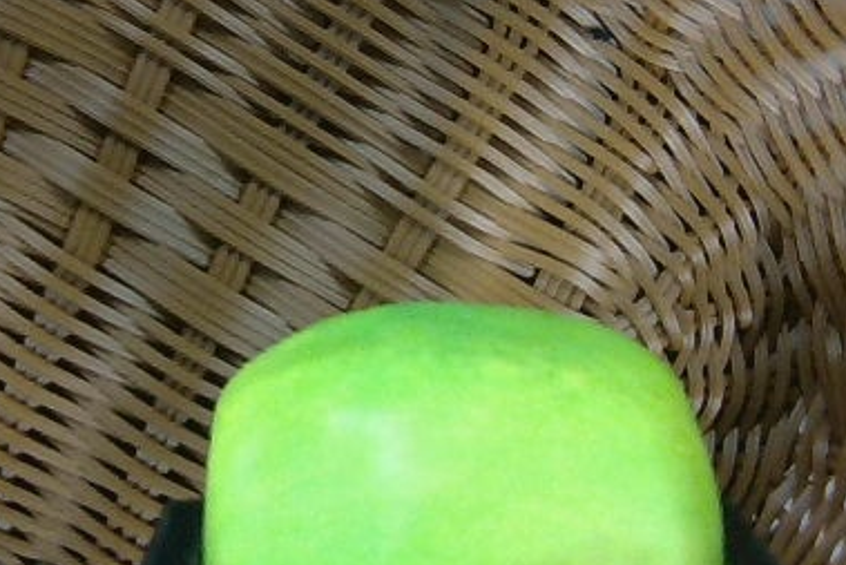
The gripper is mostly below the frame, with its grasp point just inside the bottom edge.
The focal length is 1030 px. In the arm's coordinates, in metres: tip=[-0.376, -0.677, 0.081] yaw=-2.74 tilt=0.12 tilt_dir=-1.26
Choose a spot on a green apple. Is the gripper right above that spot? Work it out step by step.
Green apple: at (465, 505)
Going straight down, the gripper lands at: (447, 552)
Gap right in the image ≈ -0.001 m
Gap up in the image ≈ 0.020 m
Image right, in the arm's axes = (cos(yaw), sin(yaw)) = (cos(-2.74), sin(-2.74)) = (-0.920, -0.391)
Image up, in the arm's axes = (-sin(yaw), cos(yaw)) = (0.391, -0.920)
Move = gap right × image right + gap up × image up = -0.001 × (-0.920, -0.391) + 0.020 × (0.391, -0.920) = (0.009, -0.018) m
Goal = tip + move = (-0.376, -0.677) + (0.009, -0.018) = (-0.367, -0.695) m
Length of the move = √(0.009² + (-0.018)²) = 0.02012 m
Lined up (within 0.02 m)? 0.02012 ≥ 0.02, so no
